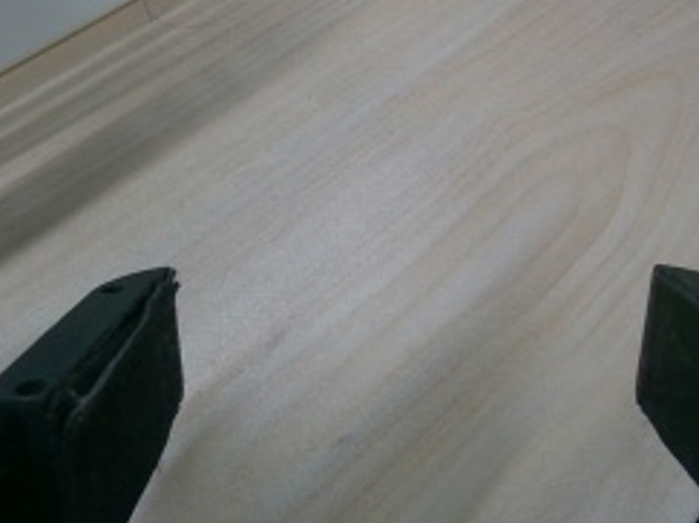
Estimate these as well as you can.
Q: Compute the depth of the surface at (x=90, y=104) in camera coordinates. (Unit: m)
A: 0.147
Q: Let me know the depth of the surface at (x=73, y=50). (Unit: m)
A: 0.154
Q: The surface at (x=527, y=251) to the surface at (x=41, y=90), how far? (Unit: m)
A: 0.119
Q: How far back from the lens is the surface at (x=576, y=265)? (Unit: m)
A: 0.141
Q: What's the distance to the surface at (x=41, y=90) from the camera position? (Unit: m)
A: 0.147
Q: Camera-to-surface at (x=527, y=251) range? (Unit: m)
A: 0.142
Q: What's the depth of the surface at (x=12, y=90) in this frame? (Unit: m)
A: 0.146
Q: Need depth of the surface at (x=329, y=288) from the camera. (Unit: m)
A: 0.132
